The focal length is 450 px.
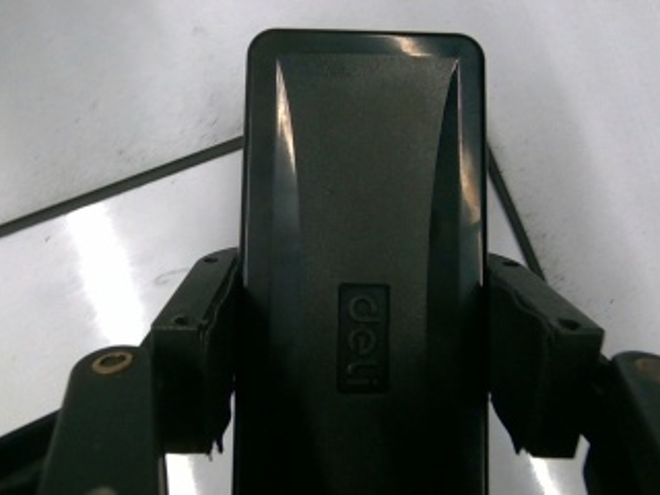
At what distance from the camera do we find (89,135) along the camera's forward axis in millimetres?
119

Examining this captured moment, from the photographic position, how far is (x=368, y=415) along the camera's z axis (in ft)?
0.24

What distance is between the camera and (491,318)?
3.04 inches

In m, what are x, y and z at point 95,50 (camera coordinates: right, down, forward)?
(-0.065, -0.055, 0.121)

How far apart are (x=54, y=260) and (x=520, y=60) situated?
0.14 m

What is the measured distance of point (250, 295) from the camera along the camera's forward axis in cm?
7.6

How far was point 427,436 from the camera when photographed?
0.243 feet

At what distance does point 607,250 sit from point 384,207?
84 millimetres

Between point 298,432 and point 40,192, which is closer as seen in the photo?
point 298,432

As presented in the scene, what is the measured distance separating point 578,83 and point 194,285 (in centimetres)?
12.1

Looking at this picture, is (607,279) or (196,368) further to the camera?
(607,279)

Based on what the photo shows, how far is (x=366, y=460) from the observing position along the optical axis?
7.3 centimetres

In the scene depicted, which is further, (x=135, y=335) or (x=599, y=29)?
(x=599, y=29)

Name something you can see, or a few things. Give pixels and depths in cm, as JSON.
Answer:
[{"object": "black oblong box", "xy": [364, 207], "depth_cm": 7.7}]

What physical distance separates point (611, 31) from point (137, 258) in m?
0.15

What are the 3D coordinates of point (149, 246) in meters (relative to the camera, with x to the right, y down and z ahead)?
(-0.047, 0.000, 0.114)

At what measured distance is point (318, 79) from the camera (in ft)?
0.26

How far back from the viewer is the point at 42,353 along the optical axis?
110 mm
